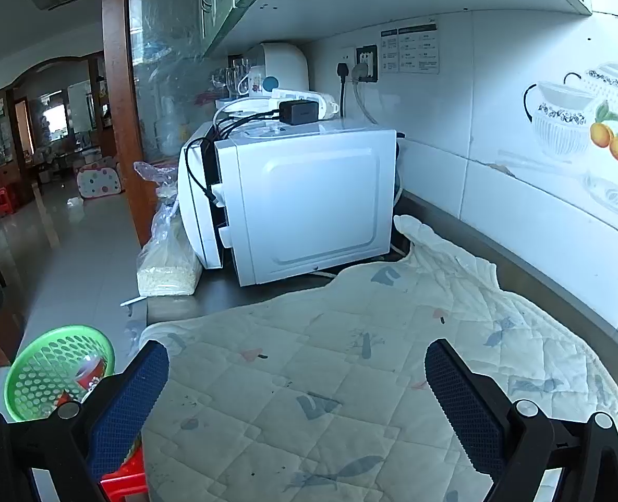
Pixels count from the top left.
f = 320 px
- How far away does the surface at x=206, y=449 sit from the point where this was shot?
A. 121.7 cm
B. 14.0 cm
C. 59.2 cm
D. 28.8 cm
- D.
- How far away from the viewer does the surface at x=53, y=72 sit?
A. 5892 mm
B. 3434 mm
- B.
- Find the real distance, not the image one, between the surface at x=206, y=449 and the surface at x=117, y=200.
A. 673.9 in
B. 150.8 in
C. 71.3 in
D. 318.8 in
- B.
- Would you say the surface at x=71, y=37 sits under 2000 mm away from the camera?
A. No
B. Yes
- A.
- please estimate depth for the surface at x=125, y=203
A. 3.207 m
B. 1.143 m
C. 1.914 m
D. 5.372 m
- A.
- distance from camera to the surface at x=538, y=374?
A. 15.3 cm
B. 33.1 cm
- B.
